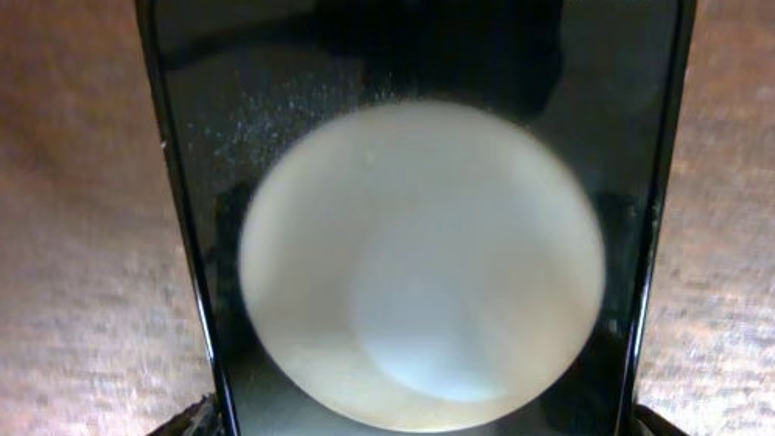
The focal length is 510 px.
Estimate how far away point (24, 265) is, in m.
0.089
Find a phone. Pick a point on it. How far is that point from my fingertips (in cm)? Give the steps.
Where the fingertips would meet: pixel (430, 430), depth ≈ 9.5 cm
Phone: pixel (550, 47), depth ≈ 6.7 cm
Forward = object depth − fingertip depth = 6.7 − 9.5 = -2.8 cm
Right of the fingertips ≈ 1.6 cm
Down from the fingertips ≈ -6.1 cm
Distance = √(forward² + right² + down²) = √((-2.8)² + 1.6² + (-6.1)²) = 6.9 cm
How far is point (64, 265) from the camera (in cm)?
8.9
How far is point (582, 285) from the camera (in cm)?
7.4
